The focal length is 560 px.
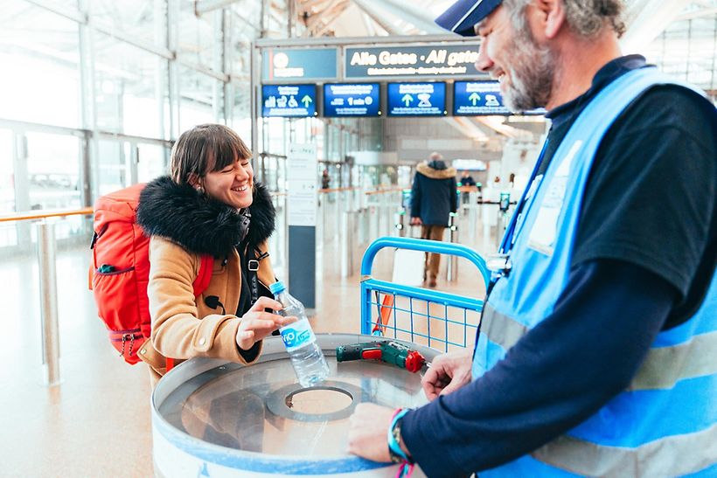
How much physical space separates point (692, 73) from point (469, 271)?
880 inches

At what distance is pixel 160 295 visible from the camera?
1438 mm

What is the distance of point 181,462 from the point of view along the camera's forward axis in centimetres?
103

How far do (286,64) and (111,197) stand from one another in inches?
162

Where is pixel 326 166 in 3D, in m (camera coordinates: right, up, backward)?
(-1.21, 2.75, -21.11)

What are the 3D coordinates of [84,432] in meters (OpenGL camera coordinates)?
(-1.45, -1.02, -2.94)

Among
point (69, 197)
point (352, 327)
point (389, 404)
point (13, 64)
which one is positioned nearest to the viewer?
point (389, 404)

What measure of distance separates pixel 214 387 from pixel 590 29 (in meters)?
1.18

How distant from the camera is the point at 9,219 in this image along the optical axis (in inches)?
128

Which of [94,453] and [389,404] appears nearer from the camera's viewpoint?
[389,404]

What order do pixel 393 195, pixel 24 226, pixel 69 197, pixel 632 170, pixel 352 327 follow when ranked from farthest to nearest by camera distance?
pixel 393 195, pixel 69 197, pixel 352 327, pixel 24 226, pixel 632 170

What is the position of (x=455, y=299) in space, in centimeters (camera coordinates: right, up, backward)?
(37, -23, -212)

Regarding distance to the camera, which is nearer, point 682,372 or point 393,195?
point 682,372

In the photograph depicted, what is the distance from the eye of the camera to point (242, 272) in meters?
1.74

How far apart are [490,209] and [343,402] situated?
11.3 metres

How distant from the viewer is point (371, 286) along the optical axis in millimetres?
2373

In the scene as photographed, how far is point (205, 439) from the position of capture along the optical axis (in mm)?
1158

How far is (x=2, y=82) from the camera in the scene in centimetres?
735

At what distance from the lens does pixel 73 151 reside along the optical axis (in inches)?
350

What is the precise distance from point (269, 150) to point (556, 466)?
1556cm

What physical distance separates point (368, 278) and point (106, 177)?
28.1 ft

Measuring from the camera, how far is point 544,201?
33.4 inches
